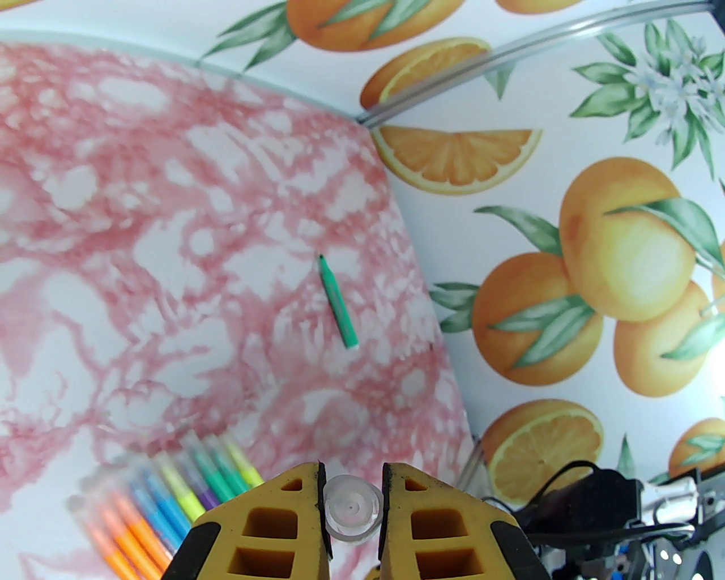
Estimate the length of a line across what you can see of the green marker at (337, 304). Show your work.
Real size ≈ 12.0 cm
Edge pixels: (320, 254), (353, 348)
Size in pixels = sqrt((353 - 320)^2 + (348 - 254)^2) = 100 px
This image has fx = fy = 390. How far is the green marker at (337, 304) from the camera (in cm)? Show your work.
Depth = focal length * real size / size in pixels = 390 * 12.0 / 100 = 46.8 cm
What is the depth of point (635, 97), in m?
0.487
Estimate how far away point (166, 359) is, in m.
0.268
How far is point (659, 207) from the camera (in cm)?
51.2
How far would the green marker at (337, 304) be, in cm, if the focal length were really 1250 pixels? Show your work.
Depth = focal length * real size / size in pixels = 1250 * 12.0 / 100 = 150.0 cm
